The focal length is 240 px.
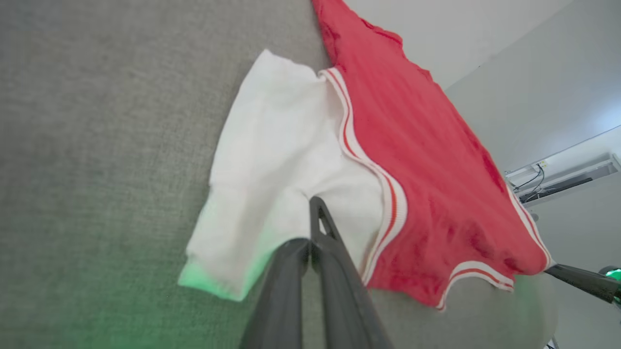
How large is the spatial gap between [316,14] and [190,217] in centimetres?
22.0

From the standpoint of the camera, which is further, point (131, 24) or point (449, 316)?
point (449, 316)

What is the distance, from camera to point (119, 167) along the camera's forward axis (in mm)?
93

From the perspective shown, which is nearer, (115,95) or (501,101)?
(115,95)

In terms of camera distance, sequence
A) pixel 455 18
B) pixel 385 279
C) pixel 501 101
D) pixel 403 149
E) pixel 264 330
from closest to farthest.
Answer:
1. pixel 264 330
2. pixel 385 279
3. pixel 403 149
4. pixel 455 18
5. pixel 501 101

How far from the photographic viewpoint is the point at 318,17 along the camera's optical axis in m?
0.22

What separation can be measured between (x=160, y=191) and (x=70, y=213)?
29mm

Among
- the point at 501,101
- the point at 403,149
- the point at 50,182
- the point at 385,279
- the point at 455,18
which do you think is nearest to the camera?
the point at 50,182

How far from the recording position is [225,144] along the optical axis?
0.382 feet

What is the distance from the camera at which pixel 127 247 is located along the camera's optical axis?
8.8cm

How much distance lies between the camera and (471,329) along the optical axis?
196mm

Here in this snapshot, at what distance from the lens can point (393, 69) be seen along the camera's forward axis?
0.25 meters

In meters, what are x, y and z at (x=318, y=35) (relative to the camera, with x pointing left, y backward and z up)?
(-0.009, -0.216, 0.119)

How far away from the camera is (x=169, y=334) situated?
0.09 metres

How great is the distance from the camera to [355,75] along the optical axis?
0.20 m

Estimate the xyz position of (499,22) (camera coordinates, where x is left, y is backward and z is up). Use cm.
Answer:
(-45.4, -54.9, 34.5)

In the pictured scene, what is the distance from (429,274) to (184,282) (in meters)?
0.16

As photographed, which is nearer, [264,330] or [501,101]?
[264,330]

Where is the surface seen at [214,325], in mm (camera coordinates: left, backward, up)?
(38, -96, -64)

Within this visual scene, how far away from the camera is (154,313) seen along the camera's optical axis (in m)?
0.09

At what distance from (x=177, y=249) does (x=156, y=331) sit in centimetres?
2.9

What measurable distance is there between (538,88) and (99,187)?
3.910 ft

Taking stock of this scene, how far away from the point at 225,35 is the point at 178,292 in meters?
0.14
